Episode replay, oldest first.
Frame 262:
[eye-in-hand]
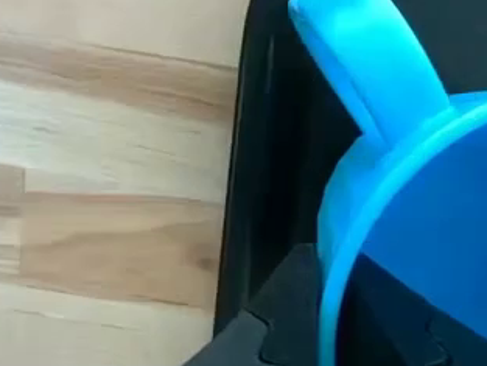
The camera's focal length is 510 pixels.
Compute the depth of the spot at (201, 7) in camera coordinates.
I'd estimate 15.4cm.
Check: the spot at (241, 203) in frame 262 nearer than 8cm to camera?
no
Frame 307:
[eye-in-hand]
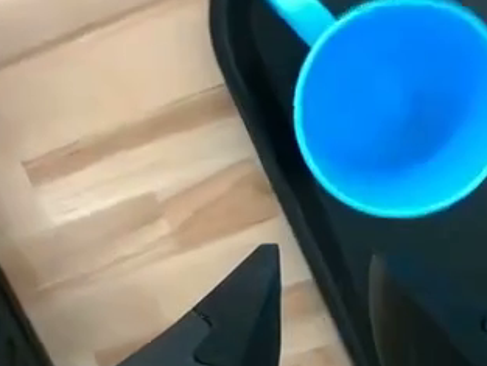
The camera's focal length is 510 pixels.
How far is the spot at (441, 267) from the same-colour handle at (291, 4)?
I get 18.6cm.
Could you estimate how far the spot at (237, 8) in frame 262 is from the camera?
Looks like 15.3cm.
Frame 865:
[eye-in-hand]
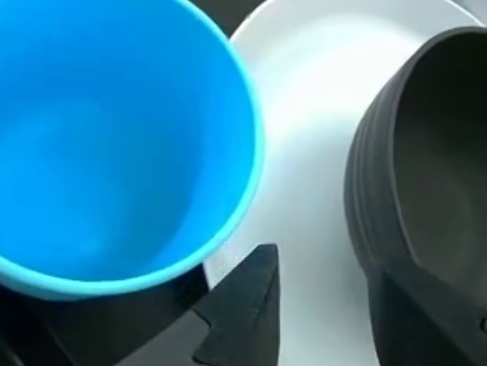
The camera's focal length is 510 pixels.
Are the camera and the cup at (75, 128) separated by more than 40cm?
no
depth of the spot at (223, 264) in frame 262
It's about 15.9cm away.
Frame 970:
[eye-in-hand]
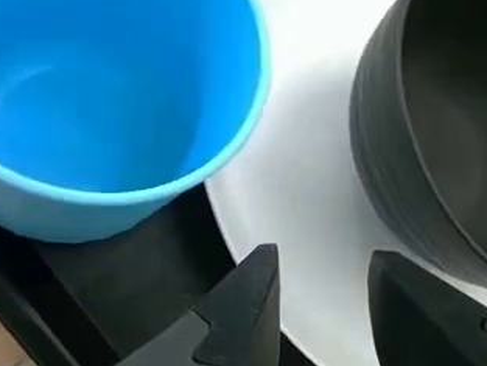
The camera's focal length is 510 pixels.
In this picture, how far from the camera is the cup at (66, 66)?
That's 19.0cm.
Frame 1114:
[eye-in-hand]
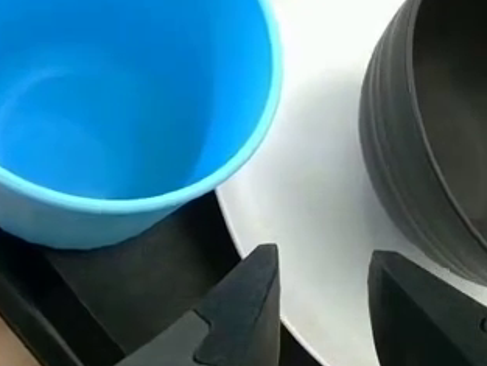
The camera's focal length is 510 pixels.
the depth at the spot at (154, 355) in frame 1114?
Estimated at 6.3cm.
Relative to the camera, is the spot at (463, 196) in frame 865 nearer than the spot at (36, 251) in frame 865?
no
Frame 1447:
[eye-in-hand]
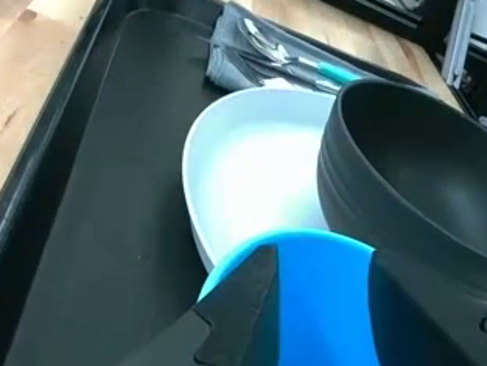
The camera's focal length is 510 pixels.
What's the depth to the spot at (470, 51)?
It's 68.2cm away.
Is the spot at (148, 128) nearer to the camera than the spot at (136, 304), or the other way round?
The spot at (136, 304), I think.
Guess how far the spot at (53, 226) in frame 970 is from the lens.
14.1cm or so.
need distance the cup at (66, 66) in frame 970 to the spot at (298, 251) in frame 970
Roughly 11.8cm.
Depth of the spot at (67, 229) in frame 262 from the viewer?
Roughly 17.5cm from the viewpoint.
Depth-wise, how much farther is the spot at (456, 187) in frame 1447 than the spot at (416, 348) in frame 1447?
My estimate is 23.4cm.
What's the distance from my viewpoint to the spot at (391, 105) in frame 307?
26.9cm or so.
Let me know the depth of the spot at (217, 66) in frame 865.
It's about 15.2cm away.
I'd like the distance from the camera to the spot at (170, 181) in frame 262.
Around 16.8cm.
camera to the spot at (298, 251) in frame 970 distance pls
Roughly 21.8cm from the viewpoint.
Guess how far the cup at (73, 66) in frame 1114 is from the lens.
The cup at (73, 66) in frame 1114 sits about 18.8cm away.
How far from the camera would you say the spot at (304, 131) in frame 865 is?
It's about 25.2cm away.
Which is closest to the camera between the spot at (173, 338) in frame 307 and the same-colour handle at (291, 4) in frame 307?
The spot at (173, 338) in frame 307, it seems.
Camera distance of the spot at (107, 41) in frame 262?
16.0cm, roughly.
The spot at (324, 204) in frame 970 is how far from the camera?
Close to 23.1cm.
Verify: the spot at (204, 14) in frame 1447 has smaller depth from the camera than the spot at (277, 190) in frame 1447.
no
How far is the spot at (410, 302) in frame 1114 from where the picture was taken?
It's about 7.8cm away.
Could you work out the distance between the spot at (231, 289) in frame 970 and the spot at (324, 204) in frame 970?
I get 15.3cm.
